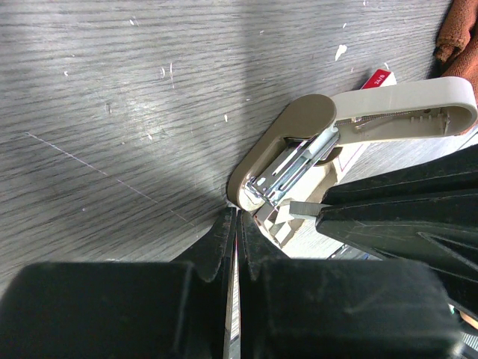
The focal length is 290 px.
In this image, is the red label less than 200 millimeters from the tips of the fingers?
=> Yes.
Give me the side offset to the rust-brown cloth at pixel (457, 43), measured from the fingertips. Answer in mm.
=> Roughly 175 millimeters to the right.
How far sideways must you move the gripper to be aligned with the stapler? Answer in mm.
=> 33 millimeters to the right or so.
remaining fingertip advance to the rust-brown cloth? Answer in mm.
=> Close to 150 millimeters.
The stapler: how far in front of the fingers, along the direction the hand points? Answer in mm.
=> About 17 millimeters along the axis.
